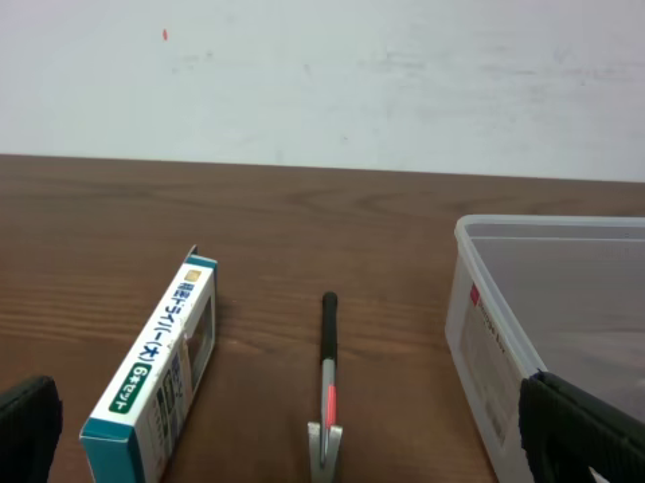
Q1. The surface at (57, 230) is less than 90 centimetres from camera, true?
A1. Yes

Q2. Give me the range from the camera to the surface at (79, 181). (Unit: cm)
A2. Maybe 55.2 centimetres.

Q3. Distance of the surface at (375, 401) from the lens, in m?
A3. 0.293 metres from the camera.

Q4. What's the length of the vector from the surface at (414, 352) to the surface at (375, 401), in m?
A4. About 0.057 metres, straight-line.

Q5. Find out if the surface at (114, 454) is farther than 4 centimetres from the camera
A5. Yes

